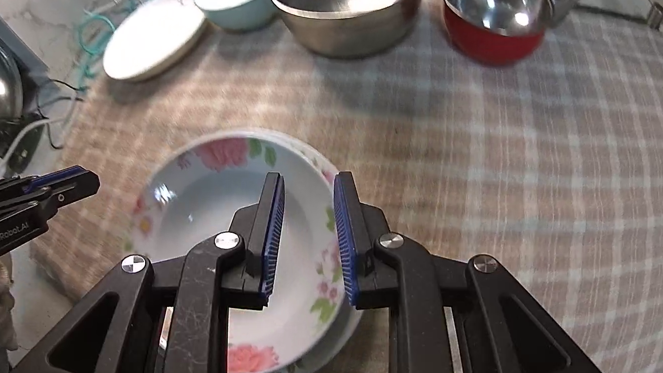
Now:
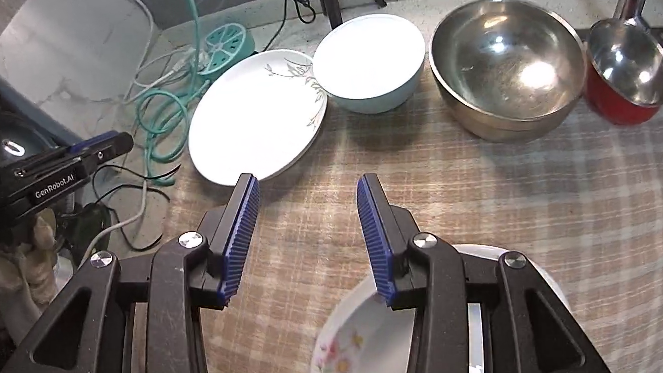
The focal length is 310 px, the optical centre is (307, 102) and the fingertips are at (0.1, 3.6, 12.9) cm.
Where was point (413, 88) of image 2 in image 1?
[268, 11]
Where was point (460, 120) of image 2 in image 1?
[298, 36]
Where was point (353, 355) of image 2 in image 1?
[155, 215]
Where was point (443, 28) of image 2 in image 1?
out of view
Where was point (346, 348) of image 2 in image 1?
[150, 206]
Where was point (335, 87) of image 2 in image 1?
[203, 3]
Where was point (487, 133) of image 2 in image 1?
[319, 47]
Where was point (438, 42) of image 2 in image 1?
out of view
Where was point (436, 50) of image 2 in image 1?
out of view
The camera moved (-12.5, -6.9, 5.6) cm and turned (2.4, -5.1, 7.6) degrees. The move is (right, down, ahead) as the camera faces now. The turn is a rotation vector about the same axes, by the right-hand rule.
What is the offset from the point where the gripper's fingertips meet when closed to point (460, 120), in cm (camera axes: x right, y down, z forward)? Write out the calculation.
Match in image 1: (298, 36)
Lens distortion: too large to triangulate
Depth by eye ~ 23.4 cm
Right of the camera ~ 12.7 cm
Down from the camera ~ 1.5 cm
Offset = (right, down, depth) - fingertips = (12.7, 1.5, 23.4) - (0.1, 3.6, 12.9) = (12.6, -2.1, 10.5) cm
Would the fingertips close on that exact spot? no
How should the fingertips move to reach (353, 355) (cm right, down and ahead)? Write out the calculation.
Match in image 1: (155, 215)
Lens distortion: too large to triangulate
Depth by eye ~ 17.0 cm
Right of the camera ~ 3.4 cm
Down from the camera ~ 18.7 cm
Offset = (right, down, depth) - fingertips = (3.4, 18.7, 17.0) - (0.1, 3.6, 12.9) = (3.3, 15.1, 4.1) cm
Would the fingertips close on that exact spot? no
